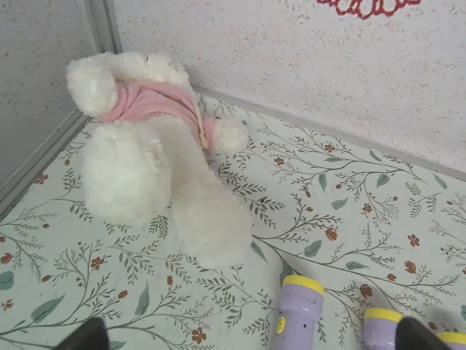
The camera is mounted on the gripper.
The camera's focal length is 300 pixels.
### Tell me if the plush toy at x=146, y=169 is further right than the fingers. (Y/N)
N.

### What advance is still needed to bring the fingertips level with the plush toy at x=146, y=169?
14 cm.

